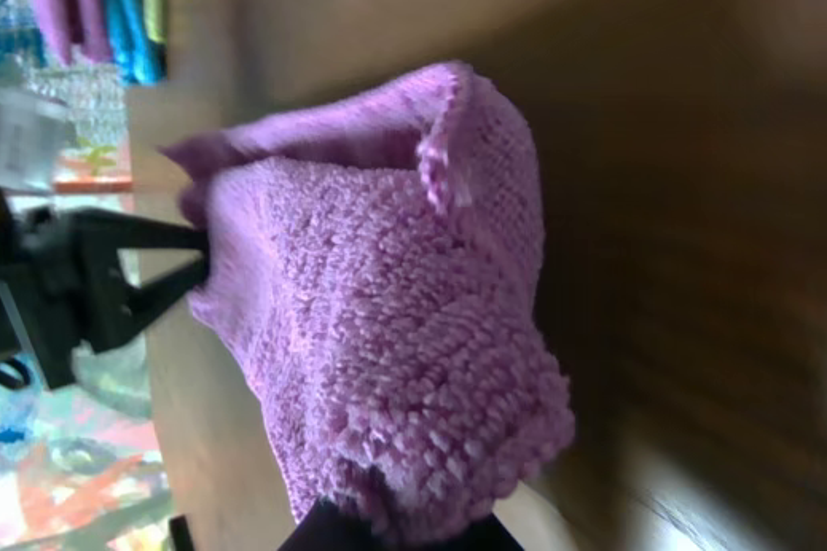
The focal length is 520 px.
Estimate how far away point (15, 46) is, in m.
0.960
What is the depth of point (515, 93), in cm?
10.2
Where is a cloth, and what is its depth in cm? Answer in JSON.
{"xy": [75, 19], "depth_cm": 42.4}
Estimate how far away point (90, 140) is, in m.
1.062
